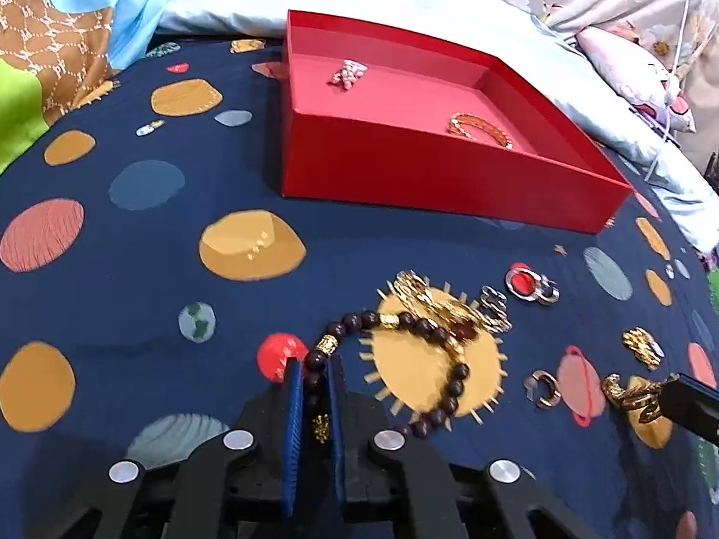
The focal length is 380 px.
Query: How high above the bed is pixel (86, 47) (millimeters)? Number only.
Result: 27
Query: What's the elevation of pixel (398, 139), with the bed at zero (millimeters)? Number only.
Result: 44
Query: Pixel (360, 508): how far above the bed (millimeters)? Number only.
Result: 47
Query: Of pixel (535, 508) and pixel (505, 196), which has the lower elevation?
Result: pixel (505, 196)
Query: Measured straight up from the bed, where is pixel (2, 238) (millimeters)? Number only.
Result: 0
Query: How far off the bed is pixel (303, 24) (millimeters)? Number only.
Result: 35
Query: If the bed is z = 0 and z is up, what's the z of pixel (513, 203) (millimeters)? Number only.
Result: 17
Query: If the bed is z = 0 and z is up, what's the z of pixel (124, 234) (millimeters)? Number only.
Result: 0
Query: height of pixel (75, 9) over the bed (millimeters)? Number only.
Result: 58
